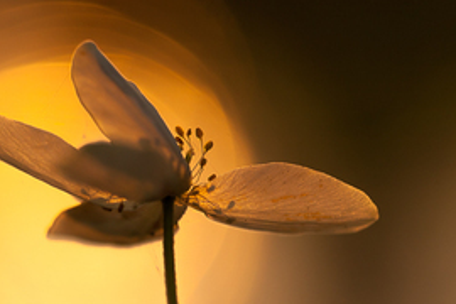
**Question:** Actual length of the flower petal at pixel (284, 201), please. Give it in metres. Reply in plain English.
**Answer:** It's 0.017 m long.

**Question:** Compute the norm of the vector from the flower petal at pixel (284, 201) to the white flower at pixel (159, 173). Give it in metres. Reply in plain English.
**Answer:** 0.012 m

